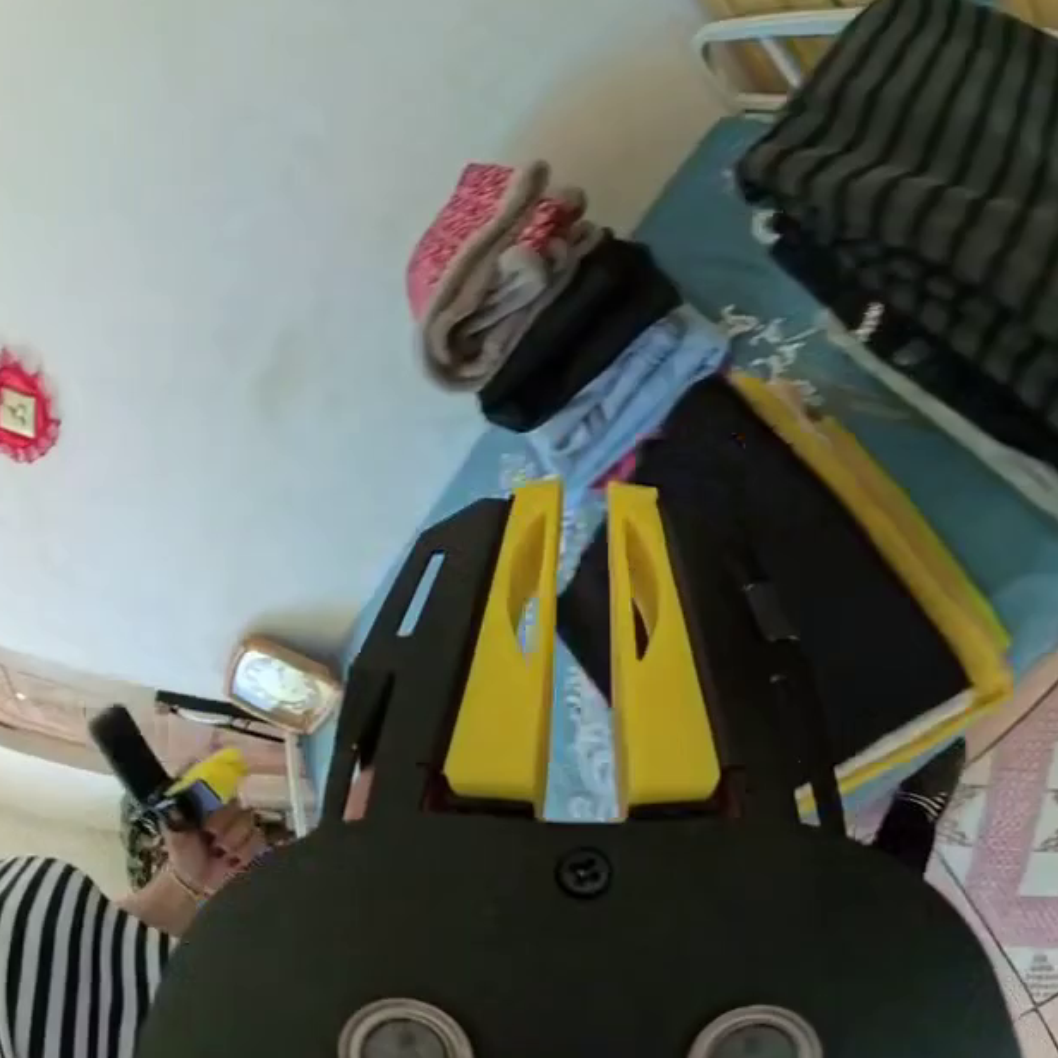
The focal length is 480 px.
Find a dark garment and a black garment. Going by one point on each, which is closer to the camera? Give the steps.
Dark garment: at (617, 291), depth ≈ 48.1 cm
Black garment: at (693, 462), depth ≈ 41.3 cm
Depths: 41.3 < 48.1
Closer to the camera: black garment
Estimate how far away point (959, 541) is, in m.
0.371
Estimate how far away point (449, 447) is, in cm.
102.1
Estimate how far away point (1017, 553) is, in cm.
32.9
